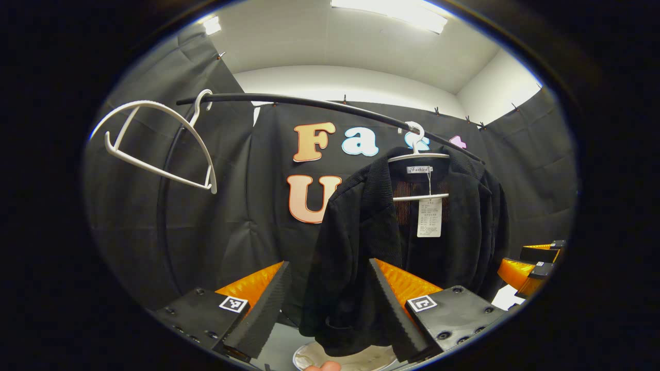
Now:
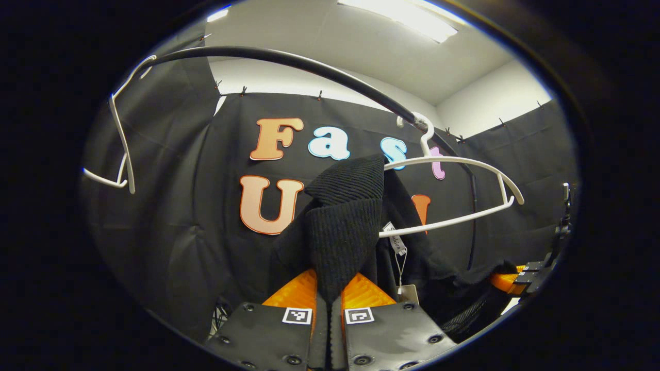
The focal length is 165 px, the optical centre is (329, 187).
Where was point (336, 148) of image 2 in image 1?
[366, 145]
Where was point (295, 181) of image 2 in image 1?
[334, 177]
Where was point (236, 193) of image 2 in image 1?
[283, 191]
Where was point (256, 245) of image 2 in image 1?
[302, 234]
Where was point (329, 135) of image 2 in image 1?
[358, 134]
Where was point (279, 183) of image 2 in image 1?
[321, 179]
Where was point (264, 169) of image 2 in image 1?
[306, 168]
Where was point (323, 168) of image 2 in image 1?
[357, 164]
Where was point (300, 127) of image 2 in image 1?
[332, 130]
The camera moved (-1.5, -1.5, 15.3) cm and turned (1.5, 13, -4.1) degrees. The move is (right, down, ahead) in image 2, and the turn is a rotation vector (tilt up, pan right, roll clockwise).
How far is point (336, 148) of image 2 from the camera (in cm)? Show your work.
Same point in image 1: (366, 145)
Lens distortion: too large to triangulate
Estimated depth ~ 94.4 cm
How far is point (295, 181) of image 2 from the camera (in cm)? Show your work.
Same point in image 1: (334, 177)
Lens distortion: small
Corrected for the turn = (334, 177) rotated by (-1.5, -13, 4.1) degrees = (297, 180)
Parallax in x = 297 - 295 = 2 px, too small to triangulate
Estimated depth ~ 85.9 cm
